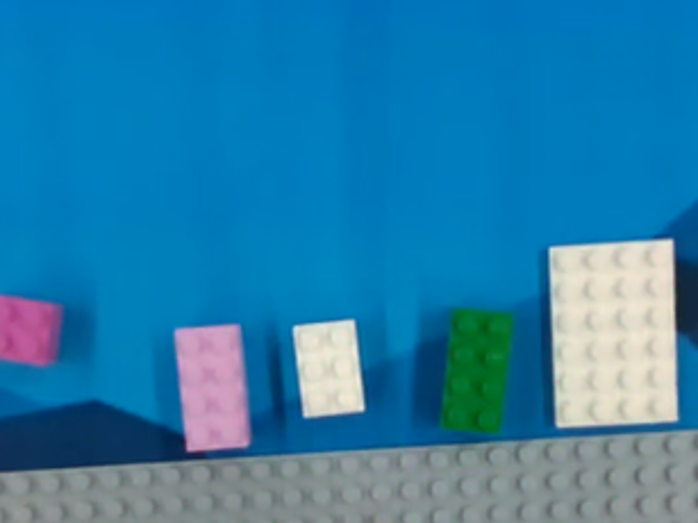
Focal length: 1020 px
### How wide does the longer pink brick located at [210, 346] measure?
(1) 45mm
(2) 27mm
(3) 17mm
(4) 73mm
3

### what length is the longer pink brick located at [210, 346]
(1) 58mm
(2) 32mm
2

